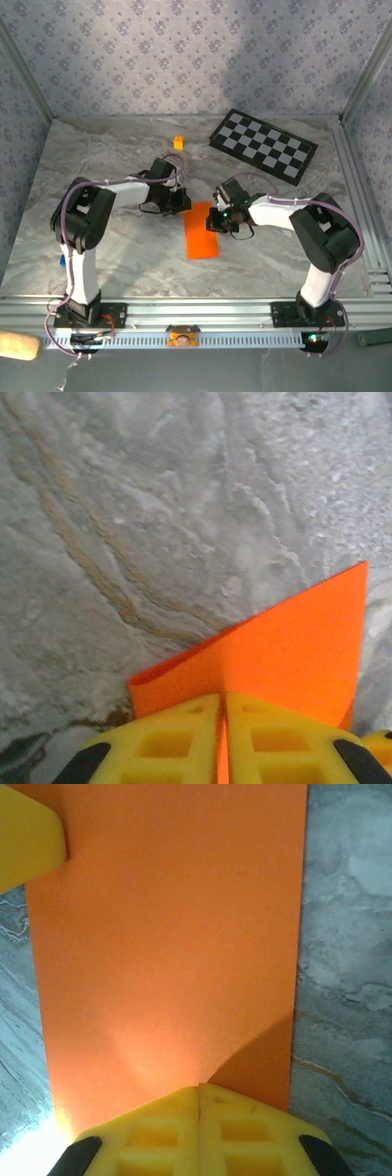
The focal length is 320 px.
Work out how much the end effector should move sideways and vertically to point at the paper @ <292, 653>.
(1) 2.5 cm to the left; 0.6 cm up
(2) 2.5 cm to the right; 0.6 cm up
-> (2)
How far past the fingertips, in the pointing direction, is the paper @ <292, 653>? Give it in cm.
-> 1.9 cm
